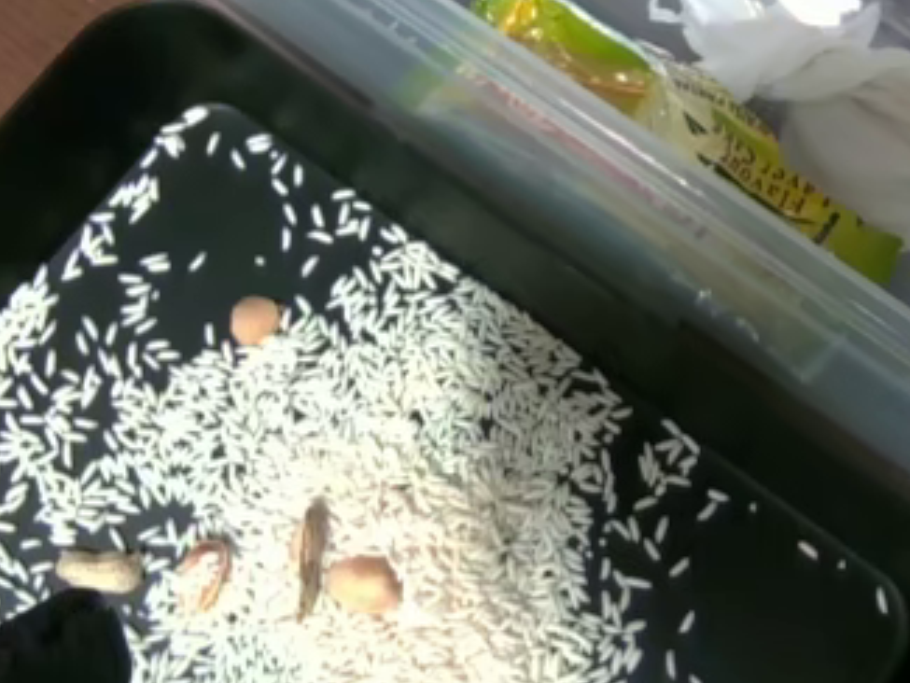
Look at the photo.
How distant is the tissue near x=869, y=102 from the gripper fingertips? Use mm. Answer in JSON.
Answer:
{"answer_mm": 183}
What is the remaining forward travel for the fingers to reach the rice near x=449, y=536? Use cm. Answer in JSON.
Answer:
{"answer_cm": 11.8}
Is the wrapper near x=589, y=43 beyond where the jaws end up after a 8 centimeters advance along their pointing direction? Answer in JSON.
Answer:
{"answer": true}
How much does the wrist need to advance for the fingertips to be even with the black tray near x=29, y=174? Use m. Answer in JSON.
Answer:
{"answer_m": 0.154}
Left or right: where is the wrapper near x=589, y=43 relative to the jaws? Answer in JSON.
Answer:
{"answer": "right"}
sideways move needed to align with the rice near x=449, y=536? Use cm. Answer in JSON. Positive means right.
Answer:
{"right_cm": -2.3}
